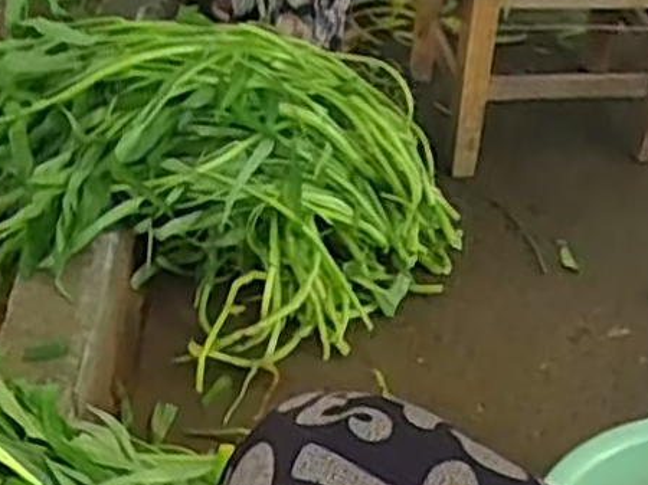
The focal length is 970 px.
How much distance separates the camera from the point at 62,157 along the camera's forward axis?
1.00 m

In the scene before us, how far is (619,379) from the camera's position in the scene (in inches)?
43.30

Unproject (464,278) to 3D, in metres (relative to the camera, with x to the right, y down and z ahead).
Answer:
(0.176, 0.046, 1.227)

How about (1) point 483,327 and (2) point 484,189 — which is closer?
(1) point 483,327

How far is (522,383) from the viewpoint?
3.502 ft

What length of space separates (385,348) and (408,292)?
0.308 ft

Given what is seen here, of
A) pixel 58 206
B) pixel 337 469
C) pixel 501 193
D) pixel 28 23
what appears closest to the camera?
pixel 337 469

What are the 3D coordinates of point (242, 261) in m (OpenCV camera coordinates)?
(-0.097, 0.022, 1.150)

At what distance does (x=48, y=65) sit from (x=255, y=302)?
0.35 metres

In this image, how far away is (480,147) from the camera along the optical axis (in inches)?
55.95

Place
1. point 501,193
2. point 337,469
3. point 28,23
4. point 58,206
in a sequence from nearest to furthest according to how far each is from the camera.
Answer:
point 337,469, point 58,206, point 28,23, point 501,193

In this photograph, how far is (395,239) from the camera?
46.89 inches

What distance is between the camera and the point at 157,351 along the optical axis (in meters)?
1.10

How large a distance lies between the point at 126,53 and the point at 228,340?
33.7cm

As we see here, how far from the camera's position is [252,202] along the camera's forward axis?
1.09 meters

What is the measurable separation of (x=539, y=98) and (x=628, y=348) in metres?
0.42

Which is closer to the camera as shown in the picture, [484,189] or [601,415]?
[601,415]

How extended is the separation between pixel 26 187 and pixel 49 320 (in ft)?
0.50

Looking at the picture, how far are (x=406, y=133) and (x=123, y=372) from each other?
440 mm

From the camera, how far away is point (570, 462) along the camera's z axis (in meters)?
0.83

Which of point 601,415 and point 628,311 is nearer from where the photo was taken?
point 601,415

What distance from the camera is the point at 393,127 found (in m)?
1.17

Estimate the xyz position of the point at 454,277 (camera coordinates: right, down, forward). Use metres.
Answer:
(0.163, 0.044, 1.225)
